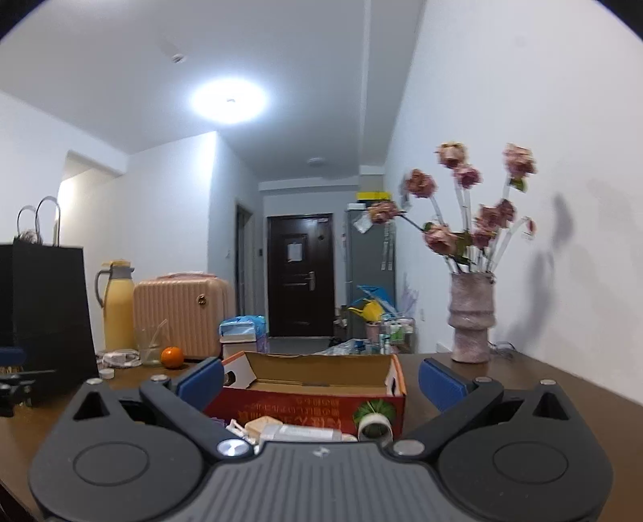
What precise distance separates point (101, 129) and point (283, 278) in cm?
378.9

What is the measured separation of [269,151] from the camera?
12.131 ft

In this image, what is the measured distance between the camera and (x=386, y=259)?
130.32 inches

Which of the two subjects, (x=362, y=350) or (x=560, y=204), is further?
(x=362, y=350)

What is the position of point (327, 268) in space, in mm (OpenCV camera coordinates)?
(79, -383, 5153)

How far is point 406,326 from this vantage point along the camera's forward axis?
86.57 inches

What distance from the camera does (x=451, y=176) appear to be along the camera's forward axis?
4.362 ft

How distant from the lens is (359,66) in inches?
76.73

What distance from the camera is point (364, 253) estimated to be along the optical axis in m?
3.331

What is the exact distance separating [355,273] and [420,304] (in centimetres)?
126.3

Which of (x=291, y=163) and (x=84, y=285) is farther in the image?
(x=291, y=163)

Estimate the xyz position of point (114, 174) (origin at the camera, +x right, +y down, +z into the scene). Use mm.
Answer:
(-2709, -1515, 2981)

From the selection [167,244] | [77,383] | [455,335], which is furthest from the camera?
[167,244]

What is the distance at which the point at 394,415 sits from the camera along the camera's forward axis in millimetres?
361

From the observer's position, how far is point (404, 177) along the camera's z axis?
2499mm

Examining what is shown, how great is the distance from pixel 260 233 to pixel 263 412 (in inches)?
189.67

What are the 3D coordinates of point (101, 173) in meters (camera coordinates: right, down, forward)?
(-3.091, -1.634, 3.078)

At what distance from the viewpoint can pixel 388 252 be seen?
10.847 feet

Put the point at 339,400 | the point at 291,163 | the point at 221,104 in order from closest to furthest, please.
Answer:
the point at 339,400 → the point at 221,104 → the point at 291,163

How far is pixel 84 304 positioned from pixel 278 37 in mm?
2132

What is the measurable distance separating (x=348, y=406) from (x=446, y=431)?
33.2 centimetres

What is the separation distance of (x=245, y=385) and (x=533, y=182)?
2.938ft

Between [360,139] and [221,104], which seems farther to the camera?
[360,139]
